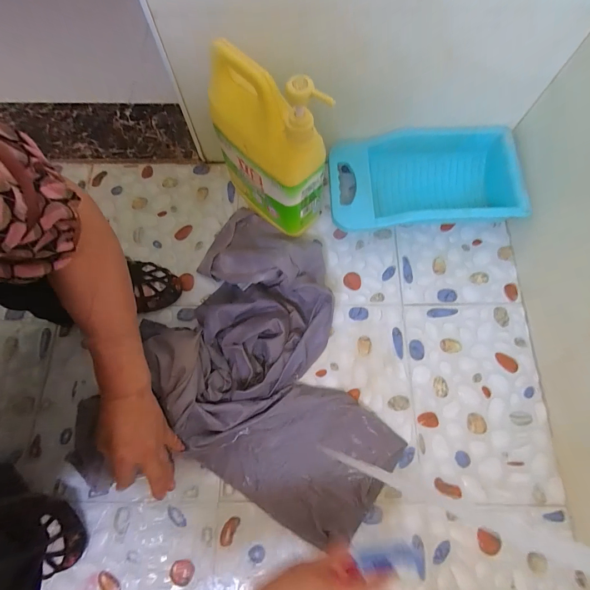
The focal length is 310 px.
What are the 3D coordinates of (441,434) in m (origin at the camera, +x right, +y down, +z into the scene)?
(0.225, 0.214, 0.481)

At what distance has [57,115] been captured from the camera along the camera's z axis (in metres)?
0.65

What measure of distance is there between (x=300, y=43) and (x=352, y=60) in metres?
0.10

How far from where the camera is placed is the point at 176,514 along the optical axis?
0.45 metres

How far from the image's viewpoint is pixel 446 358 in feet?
1.70

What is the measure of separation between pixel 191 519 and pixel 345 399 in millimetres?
281

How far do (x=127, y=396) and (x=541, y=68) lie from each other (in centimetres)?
81.8

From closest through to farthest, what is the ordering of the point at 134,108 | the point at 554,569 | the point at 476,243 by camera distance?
1. the point at 554,569
2. the point at 476,243
3. the point at 134,108

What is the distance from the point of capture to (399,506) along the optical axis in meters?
0.46

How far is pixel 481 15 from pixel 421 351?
1.654ft

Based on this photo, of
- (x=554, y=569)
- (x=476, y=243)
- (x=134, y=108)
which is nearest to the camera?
(x=554, y=569)

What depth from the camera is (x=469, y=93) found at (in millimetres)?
587

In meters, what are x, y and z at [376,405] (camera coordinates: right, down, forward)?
(0.129, 0.175, 0.495)

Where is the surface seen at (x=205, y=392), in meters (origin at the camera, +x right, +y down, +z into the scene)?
(-0.134, 0.145, 0.467)

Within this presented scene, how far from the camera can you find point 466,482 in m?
0.46

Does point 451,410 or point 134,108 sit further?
point 134,108

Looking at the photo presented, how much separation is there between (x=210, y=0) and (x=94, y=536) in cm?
74.1

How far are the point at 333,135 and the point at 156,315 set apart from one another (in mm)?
526

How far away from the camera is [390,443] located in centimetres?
48.0

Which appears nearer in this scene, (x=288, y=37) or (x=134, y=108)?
(x=288, y=37)

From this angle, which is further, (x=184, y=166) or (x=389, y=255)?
(x=184, y=166)

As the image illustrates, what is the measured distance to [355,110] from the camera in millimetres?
630

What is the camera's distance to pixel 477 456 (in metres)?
0.47
